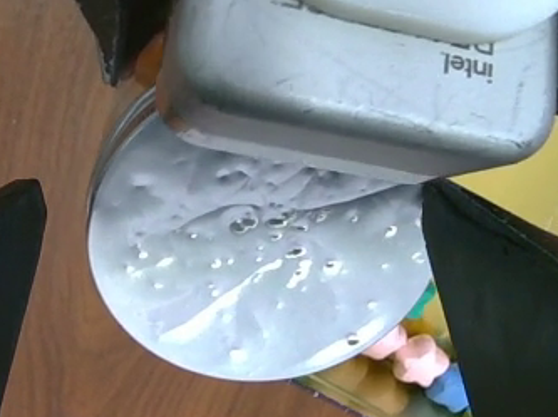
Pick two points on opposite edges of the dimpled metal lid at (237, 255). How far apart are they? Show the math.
Actual size: about 8.1 cm
Edges: (91, 205), (404, 314)
Size in the image = sqrt((404 - 91)^2 + (314 - 205)^2) = 331 px
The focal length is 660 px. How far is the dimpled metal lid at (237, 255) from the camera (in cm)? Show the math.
Depth = focal length * actual size / size in the image = 660 * 8.1 / 331 = 16.2 cm
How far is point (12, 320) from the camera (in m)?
0.131
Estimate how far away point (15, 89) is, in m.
0.240
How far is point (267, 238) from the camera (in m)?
0.153
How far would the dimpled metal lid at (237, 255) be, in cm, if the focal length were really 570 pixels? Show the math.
Depth = focal length * actual size / size in the image = 570 * 8.1 / 331 = 13.9 cm
